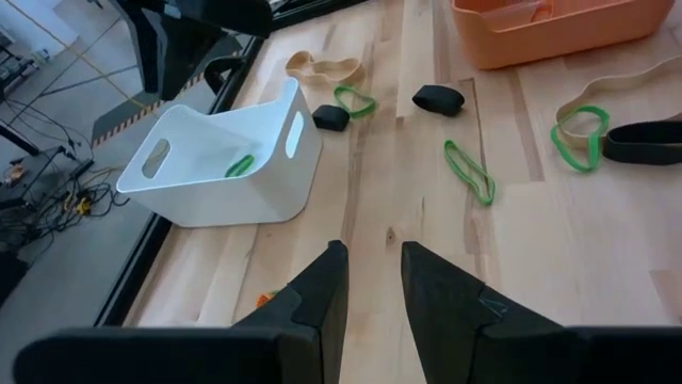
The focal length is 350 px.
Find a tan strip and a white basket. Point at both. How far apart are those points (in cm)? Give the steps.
Tan strip: pixel (612, 83), depth ≈ 30.4 cm
White basket: pixel (197, 197), depth ≈ 33.3 cm
Offset in the image plane ≈ 39.3 cm
Depth offset = 33.3 − 30.4 = 2.9 cm
Straight-line distance = √(offset in the image plane² + depth offset²) = √(39.3² + 2.9²) = 39.4 cm
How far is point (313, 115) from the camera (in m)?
0.416
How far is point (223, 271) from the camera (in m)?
0.344
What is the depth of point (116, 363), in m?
0.036
